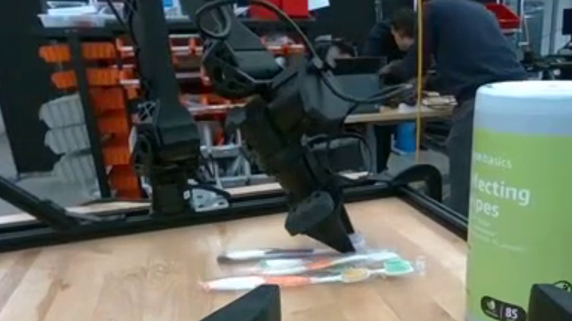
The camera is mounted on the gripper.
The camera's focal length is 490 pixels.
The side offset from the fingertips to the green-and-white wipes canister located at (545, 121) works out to 122 mm right.
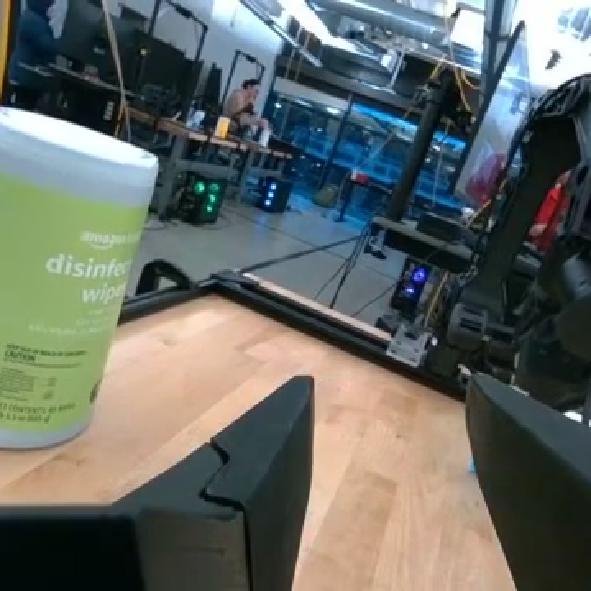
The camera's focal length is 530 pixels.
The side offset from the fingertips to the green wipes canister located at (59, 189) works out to 179 mm left.
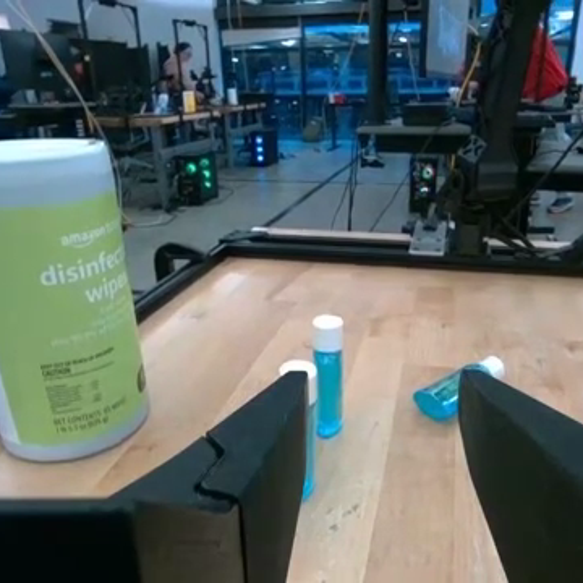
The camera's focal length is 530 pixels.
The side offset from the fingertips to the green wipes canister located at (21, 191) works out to 197 mm left.
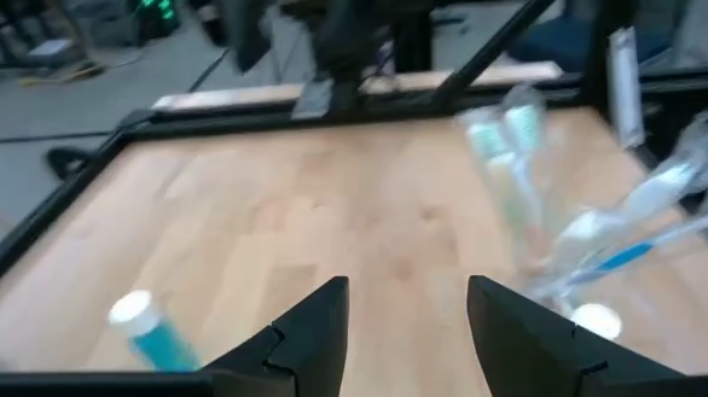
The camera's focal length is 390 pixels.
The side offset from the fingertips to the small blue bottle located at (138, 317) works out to 163 mm left.
